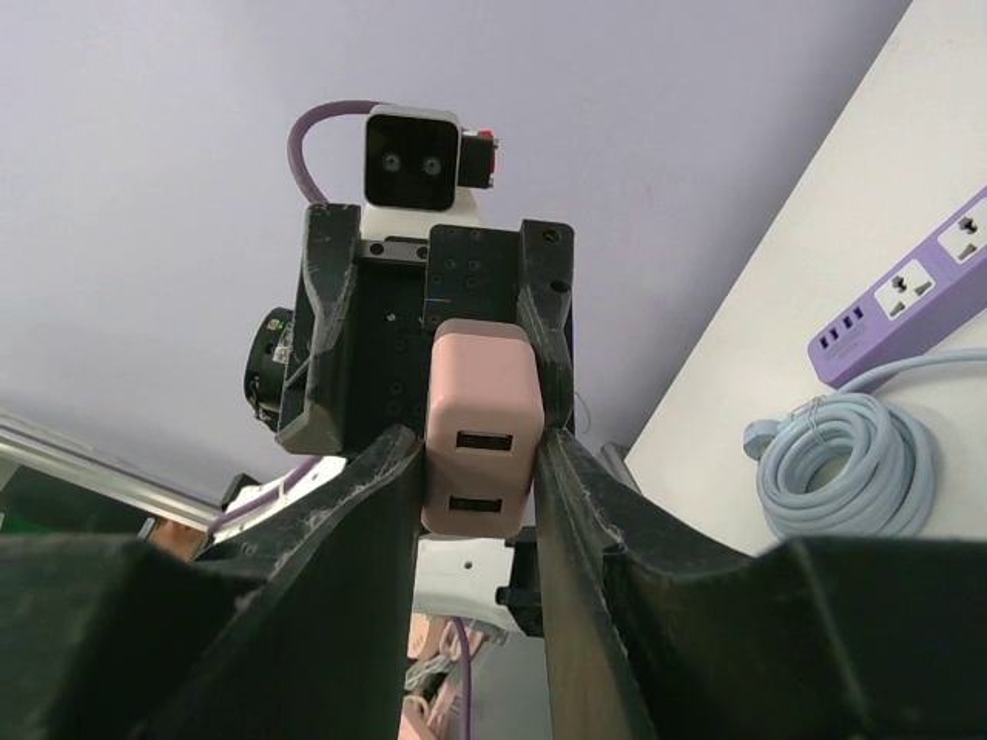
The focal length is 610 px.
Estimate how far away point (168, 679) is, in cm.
4.1
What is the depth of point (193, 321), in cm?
68.3
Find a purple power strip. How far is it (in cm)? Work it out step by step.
Location: (933, 292)
Endpoints: (891, 270), (948, 335)
Size in the image = √((948 - 891)² + (335 - 270)²) = 86 px
Physical size ≈ 5.5 cm
Distance = focal length · physical size / size in the image = 610 · 5.5 / 86 = 39.0 cm
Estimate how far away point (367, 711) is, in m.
0.089
